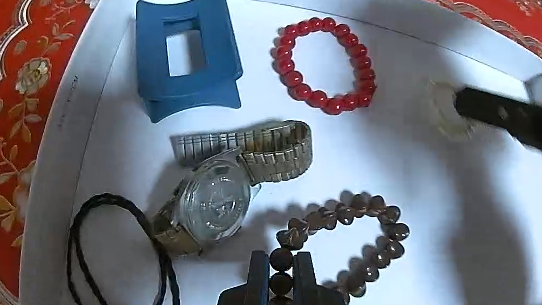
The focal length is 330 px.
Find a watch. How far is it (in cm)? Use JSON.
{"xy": [208, 204], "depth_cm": 13.0}
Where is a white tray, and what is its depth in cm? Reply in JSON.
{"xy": [493, 270], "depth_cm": 17.3}
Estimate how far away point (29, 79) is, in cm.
15.3
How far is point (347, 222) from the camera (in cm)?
15.9
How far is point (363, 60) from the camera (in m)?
0.19
